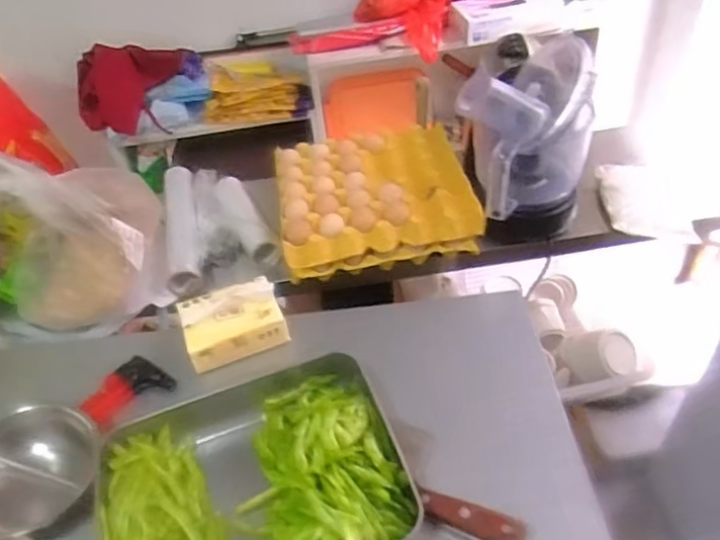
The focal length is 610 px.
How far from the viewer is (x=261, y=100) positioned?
169.1cm

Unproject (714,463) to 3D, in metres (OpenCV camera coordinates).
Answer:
(0.610, 0.333, 1.051)

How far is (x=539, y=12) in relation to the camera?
1.648 meters

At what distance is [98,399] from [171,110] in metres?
1.163

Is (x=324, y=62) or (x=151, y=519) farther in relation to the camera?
(x=324, y=62)

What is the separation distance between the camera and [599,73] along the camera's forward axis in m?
1.717

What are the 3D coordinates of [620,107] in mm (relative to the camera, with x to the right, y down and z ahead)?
(733, -457, 1719)

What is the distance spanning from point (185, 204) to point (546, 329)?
2.470ft

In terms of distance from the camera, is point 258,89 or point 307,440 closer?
point 307,440

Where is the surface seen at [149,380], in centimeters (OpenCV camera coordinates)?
(-25.2, 13.2, 73.0)

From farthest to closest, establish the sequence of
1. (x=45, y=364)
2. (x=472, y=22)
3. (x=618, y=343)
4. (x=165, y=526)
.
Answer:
(x=472, y=22) → (x=618, y=343) → (x=45, y=364) → (x=165, y=526)

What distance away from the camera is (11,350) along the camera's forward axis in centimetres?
91.2

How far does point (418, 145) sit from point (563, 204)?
24.7 cm

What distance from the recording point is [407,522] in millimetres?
575

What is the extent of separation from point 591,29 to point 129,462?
158.1 centimetres

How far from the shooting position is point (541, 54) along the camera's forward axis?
3.010 feet

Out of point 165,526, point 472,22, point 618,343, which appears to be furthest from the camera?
point 472,22

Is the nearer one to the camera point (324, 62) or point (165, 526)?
point (165, 526)

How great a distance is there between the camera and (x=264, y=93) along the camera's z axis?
1676 mm

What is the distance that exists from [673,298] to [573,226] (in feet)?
2.557

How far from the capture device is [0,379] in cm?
89.3

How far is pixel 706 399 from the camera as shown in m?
1.036

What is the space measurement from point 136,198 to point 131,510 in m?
0.550
